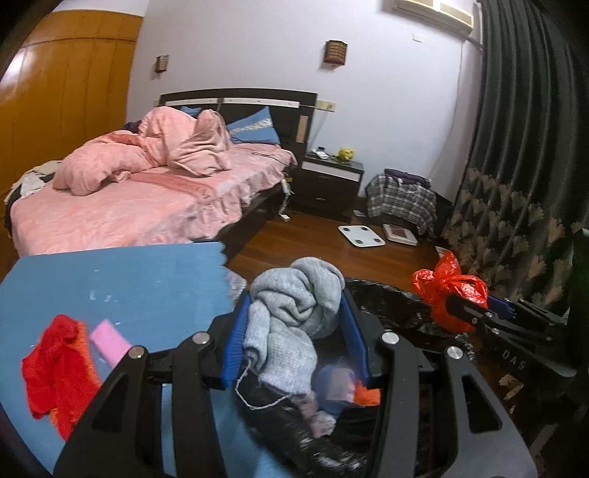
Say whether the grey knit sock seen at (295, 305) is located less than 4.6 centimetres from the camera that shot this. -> No.
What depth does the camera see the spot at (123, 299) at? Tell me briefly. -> 26 centimetres or so.
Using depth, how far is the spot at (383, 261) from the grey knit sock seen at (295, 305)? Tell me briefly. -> Best guess: 147 centimetres.
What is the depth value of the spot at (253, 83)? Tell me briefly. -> Looks like 182 centimetres.
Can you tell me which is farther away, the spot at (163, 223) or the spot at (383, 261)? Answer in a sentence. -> The more distant is the spot at (383, 261).
